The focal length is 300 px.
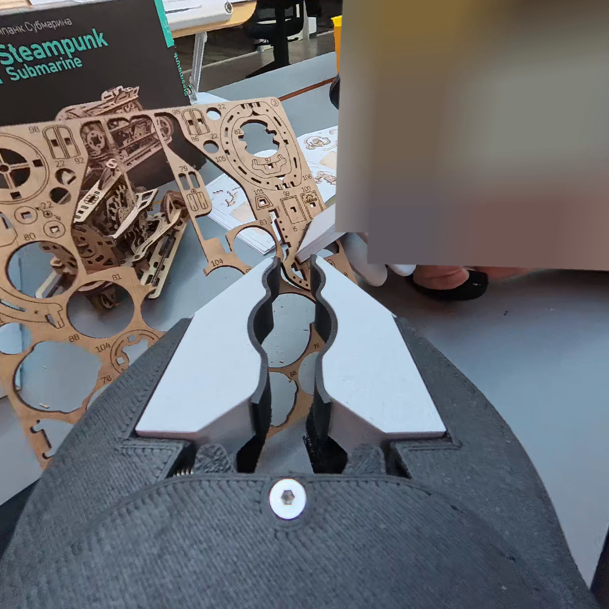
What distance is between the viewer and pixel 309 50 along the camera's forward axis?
13.128ft

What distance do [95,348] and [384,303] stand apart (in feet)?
0.63

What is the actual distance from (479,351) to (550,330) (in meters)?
0.06

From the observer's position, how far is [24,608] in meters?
0.04

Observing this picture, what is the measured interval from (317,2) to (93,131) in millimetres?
2581

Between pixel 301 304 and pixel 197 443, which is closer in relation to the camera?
pixel 197 443

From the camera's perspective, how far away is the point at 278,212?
6.24 inches

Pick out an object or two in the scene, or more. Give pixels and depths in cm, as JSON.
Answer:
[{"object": "booklet", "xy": [233, 207], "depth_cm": 32.9}, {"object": "laser-cut wooden parts sheet", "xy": [217, 258], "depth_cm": 14.2}, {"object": "assembled wooden model", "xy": [118, 207], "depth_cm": 23.4}, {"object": "dark product box", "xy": [52, 53], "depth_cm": 24.3}]

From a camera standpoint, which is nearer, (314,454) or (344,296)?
(344,296)

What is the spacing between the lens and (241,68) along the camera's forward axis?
3.59 metres

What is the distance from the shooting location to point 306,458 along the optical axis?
0.18 metres

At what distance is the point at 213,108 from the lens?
0.501 feet

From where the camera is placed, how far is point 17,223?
0.11m

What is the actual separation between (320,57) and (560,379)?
2.900ft

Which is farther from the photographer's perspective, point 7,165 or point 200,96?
point 200,96

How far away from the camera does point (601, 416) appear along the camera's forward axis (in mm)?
188

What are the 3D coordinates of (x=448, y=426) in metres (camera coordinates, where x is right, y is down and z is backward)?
(0.030, 0.026, -0.067)

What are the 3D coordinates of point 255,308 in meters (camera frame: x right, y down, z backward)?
(-0.016, 0.001, -0.099)
